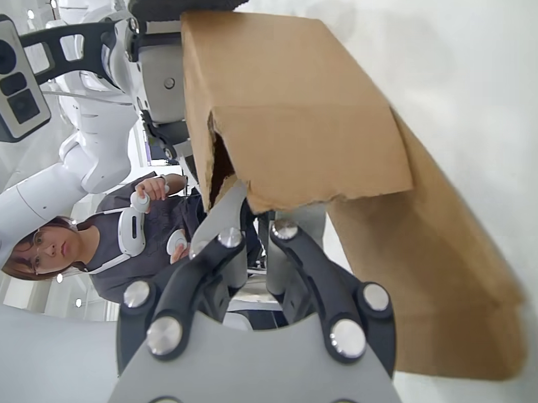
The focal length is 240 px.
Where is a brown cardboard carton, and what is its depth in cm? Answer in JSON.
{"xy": [279, 105], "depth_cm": 9.6}
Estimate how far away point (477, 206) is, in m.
0.07
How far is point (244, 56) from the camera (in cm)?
10.9
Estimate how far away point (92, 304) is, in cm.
389.8
